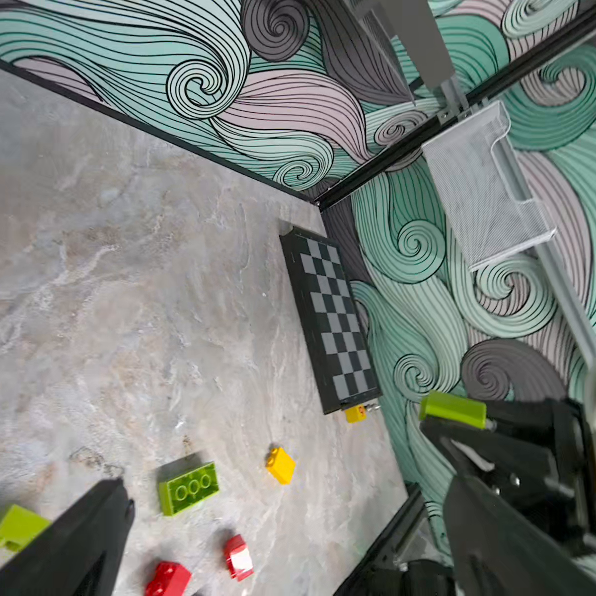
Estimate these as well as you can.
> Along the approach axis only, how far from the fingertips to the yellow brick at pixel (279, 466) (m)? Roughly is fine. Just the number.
0.27
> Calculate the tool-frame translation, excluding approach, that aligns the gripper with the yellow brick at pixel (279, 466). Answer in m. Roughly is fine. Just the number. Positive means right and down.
[-0.01, 0.33]
